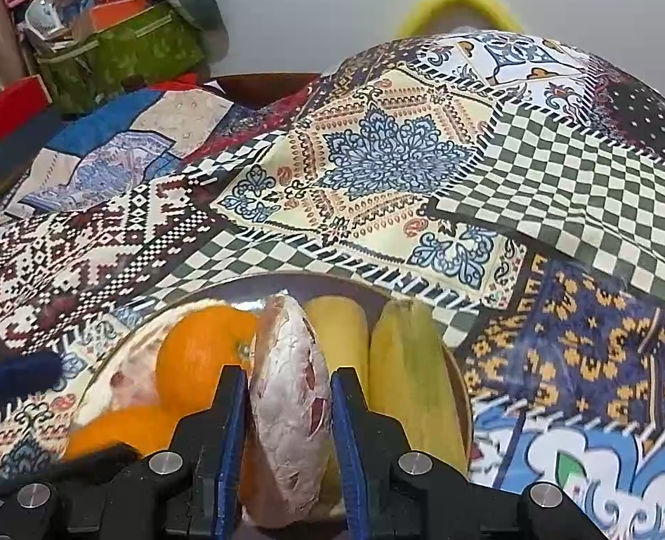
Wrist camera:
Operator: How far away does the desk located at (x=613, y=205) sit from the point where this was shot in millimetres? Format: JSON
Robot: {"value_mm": 293}
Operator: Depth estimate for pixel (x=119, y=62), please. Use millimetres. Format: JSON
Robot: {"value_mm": 1200}
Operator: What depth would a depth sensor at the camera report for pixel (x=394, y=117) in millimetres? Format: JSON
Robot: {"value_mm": 393}
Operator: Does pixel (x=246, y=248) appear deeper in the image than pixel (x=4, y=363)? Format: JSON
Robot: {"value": true}
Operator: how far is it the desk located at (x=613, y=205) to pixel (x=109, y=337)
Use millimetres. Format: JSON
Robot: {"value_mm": 380}
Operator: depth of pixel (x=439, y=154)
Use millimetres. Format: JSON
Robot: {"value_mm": 375}
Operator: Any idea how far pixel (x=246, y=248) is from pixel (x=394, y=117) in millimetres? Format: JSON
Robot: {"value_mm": 196}
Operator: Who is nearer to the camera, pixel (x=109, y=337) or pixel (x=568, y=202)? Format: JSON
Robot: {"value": "pixel (x=109, y=337)"}
